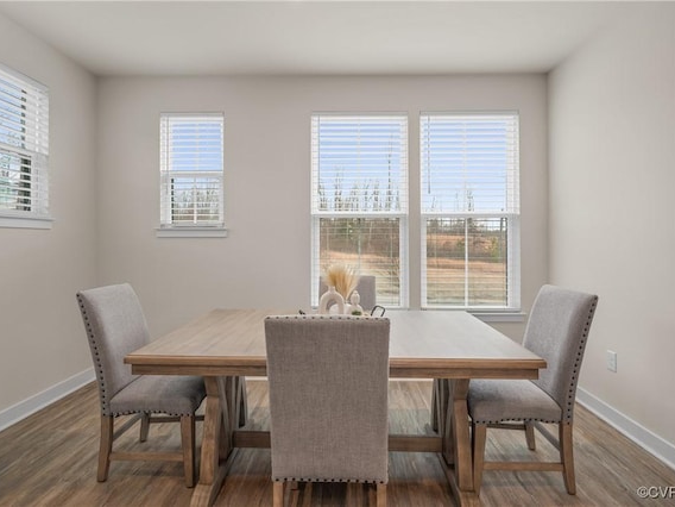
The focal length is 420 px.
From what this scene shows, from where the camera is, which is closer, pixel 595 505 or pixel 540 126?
pixel 595 505

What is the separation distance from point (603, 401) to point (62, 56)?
4853mm

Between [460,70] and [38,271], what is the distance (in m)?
3.74

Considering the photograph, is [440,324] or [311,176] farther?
[311,176]

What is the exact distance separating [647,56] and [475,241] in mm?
1784

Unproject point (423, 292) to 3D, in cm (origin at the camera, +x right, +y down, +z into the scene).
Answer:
(78, 35, 380)

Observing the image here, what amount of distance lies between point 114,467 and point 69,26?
9.52 feet

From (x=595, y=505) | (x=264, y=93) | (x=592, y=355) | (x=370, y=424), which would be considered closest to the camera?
(x=370, y=424)

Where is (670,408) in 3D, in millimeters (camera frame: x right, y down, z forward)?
(1855, 863, 2363)

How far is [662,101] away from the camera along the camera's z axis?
2.42 m

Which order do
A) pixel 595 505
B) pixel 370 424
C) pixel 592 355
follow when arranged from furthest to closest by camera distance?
pixel 592 355, pixel 595 505, pixel 370 424

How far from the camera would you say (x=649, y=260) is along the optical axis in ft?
8.28

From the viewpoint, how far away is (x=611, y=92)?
288cm

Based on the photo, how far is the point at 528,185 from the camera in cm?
378

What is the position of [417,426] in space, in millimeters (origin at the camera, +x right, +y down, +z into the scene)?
(522, 1126, 2742)

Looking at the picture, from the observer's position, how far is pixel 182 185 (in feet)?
12.5

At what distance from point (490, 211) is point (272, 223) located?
197cm

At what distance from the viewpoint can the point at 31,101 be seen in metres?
3.05

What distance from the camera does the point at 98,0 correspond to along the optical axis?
260 centimetres

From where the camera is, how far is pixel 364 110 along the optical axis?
148 inches

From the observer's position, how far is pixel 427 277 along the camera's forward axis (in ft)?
12.6

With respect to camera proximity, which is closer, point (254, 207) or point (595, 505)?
point (595, 505)

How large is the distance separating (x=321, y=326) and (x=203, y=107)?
10.0 ft
